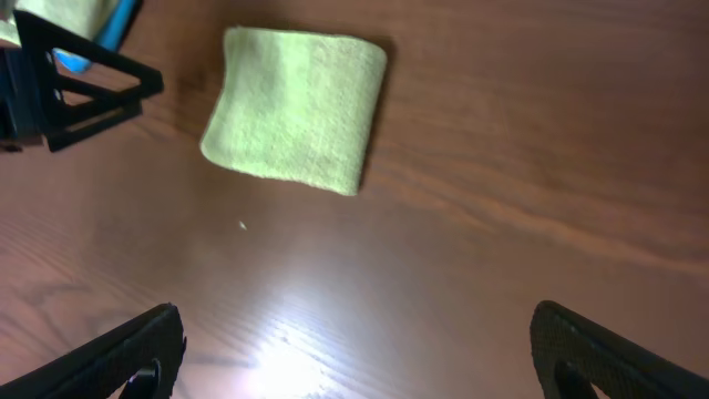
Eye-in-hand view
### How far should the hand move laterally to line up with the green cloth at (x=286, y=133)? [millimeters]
61 mm to the left

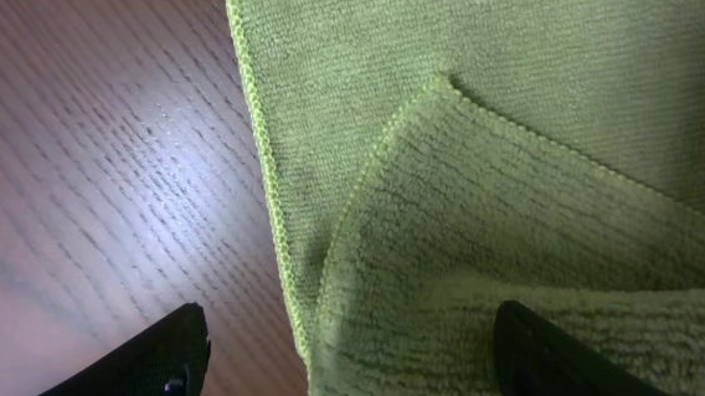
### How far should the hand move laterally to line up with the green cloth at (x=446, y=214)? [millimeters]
29 mm to the right

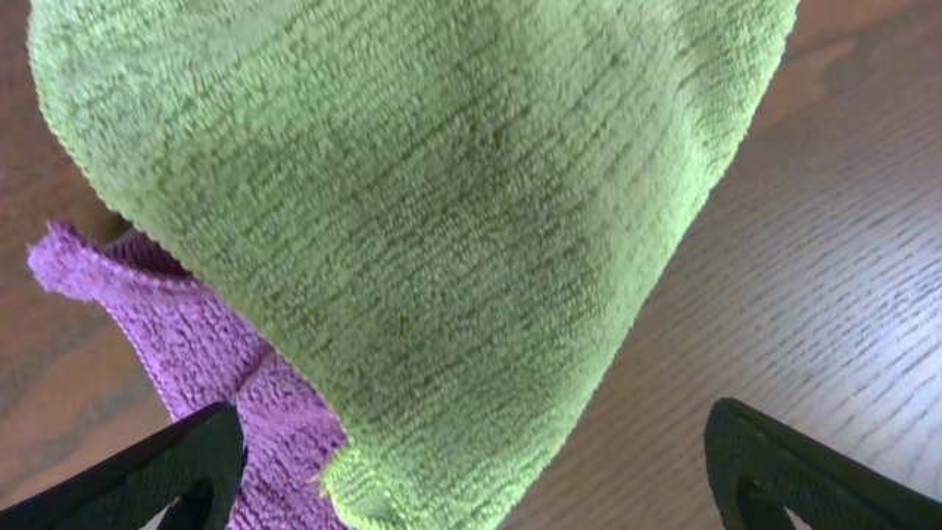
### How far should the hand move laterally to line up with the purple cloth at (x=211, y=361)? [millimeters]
78 mm to the left

